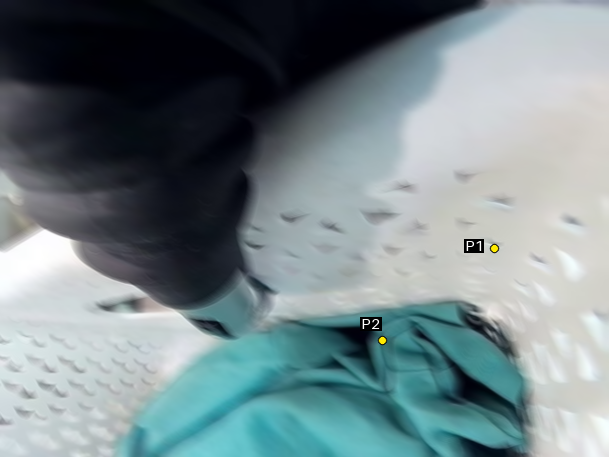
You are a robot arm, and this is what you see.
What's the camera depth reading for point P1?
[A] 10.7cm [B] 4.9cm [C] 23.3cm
A
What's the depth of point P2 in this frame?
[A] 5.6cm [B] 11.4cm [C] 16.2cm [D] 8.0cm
C
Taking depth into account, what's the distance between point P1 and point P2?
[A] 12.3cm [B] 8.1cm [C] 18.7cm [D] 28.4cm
B
